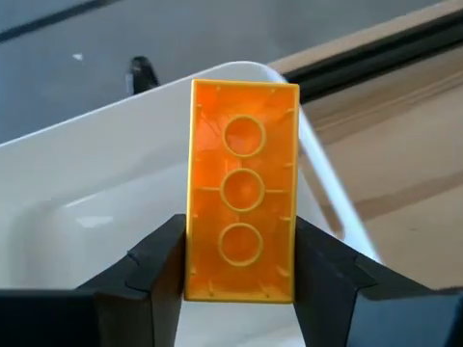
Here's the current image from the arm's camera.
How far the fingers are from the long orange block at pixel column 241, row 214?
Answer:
2.3 centimetres
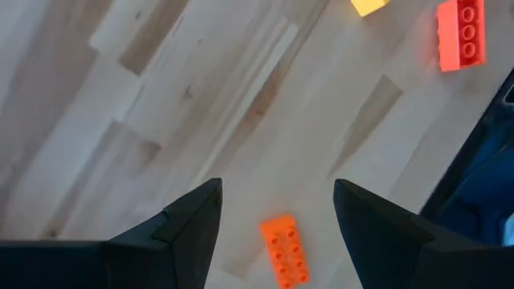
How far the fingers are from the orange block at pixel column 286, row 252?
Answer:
15.9 centimetres
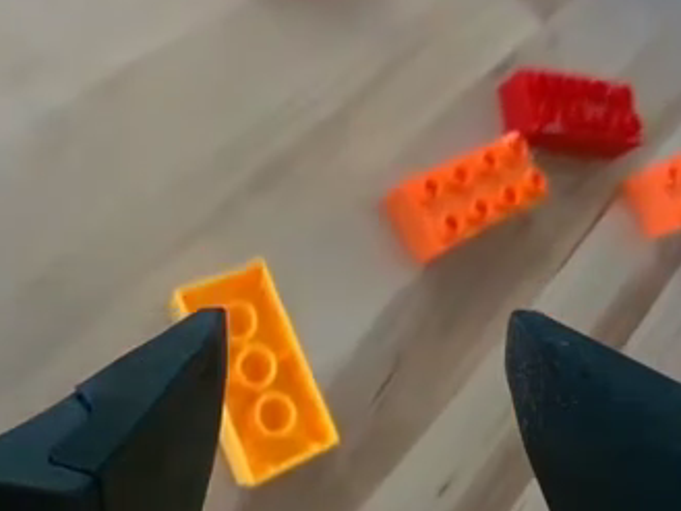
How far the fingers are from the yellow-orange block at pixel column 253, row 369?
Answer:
11.7 centimetres
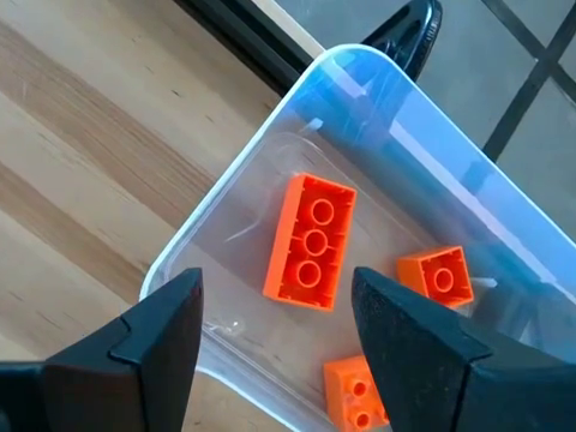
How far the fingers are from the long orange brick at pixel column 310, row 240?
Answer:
9.7 centimetres
